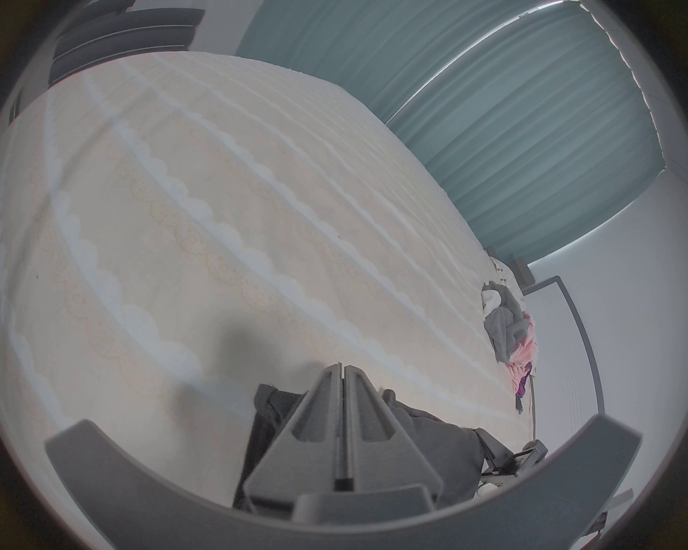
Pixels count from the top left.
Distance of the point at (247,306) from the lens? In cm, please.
Approx. 11 cm
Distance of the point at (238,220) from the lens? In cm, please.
Approx. 12 cm
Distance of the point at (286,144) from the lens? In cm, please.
Approx. 20 cm
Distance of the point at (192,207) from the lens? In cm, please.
Approx. 10 cm
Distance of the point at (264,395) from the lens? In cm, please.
Approx. 9 cm
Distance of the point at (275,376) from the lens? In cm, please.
Approx. 10 cm
